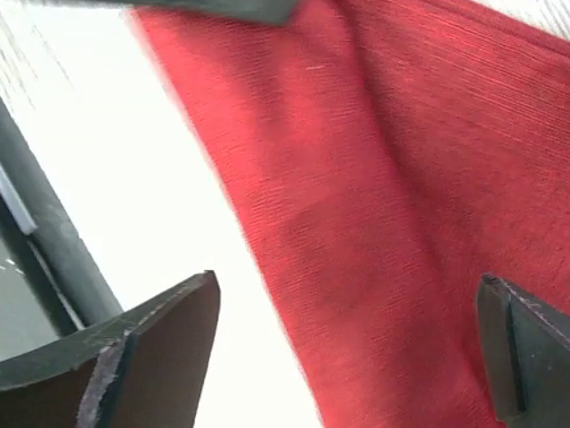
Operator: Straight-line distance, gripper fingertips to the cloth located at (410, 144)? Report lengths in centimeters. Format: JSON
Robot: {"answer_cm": 6.2}
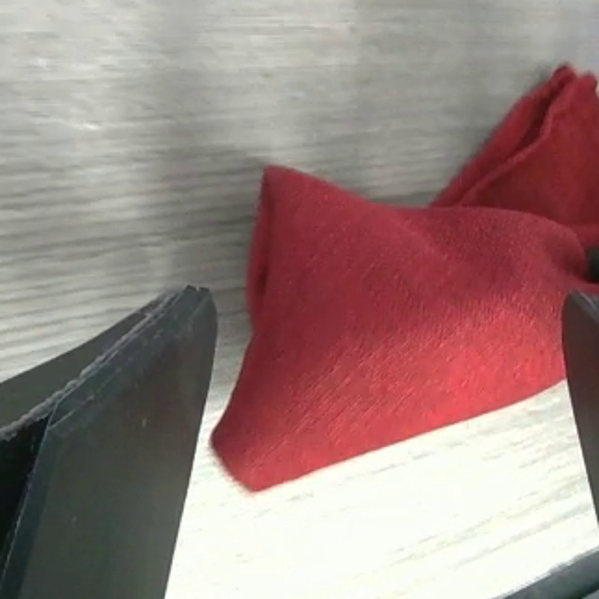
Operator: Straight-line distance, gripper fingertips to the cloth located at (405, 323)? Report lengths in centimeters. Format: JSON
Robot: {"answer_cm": 2.1}
